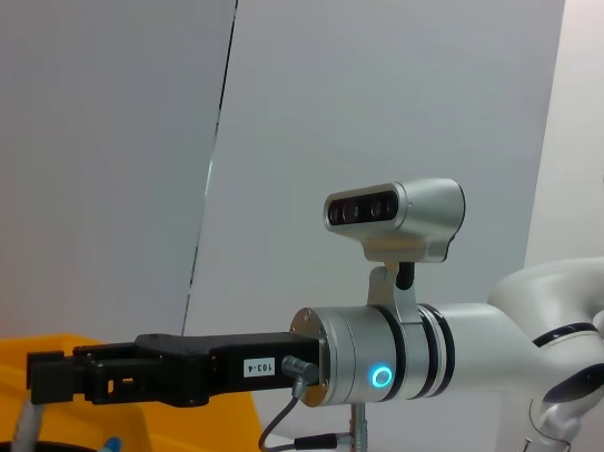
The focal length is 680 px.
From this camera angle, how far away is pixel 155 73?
73.7 cm

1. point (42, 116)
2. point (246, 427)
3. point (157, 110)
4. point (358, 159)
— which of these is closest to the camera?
point (246, 427)

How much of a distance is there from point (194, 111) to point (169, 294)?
228 millimetres

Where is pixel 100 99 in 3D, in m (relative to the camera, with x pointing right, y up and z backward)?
(-0.194, 0.123, -0.653)

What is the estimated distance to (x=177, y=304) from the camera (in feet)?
2.803

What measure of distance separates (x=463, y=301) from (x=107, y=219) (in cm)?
41.1

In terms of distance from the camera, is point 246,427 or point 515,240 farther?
point 515,240

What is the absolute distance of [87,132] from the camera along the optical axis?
2.106 feet

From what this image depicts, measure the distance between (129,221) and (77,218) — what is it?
0.288 ft

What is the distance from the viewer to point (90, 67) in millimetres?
634

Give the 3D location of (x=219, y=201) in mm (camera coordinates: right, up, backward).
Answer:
(-107, 32, -876)

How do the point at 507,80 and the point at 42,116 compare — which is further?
the point at 507,80

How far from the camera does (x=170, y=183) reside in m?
0.797

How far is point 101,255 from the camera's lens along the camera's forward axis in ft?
2.263

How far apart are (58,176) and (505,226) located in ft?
1.604

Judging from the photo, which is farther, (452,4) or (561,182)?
(561,182)

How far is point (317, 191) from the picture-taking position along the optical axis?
84.5 cm

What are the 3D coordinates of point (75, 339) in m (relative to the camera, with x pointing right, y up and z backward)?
(-0.198, -0.099, -0.589)

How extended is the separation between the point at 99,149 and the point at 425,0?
0.431 meters

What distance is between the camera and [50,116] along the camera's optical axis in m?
0.592

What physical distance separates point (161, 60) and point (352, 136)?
0.805 ft

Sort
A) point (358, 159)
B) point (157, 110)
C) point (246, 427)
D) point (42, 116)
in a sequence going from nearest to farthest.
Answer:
point (246, 427) < point (42, 116) < point (157, 110) < point (358, 159)

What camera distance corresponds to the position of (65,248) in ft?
2.081
